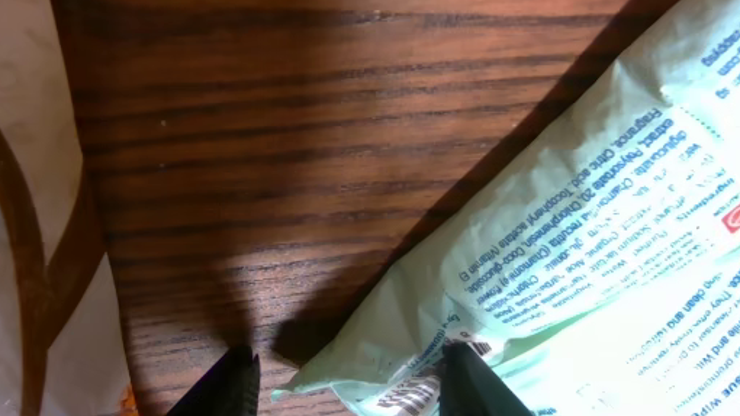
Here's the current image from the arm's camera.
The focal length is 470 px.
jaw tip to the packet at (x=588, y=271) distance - 51 millimetres
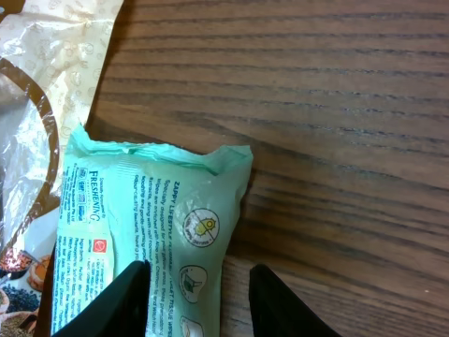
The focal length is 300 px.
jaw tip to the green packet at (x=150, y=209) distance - 30 millimetres
